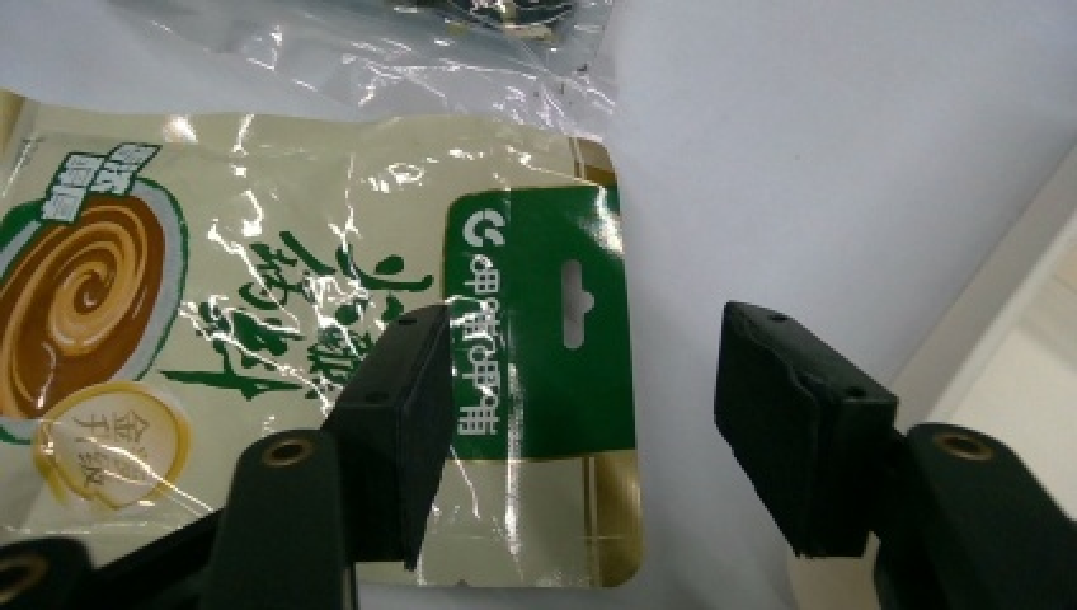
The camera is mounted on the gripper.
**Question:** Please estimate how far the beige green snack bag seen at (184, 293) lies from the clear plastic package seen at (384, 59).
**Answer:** ~98 mm

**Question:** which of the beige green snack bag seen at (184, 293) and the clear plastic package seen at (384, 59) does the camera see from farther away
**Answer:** the clear plastic package

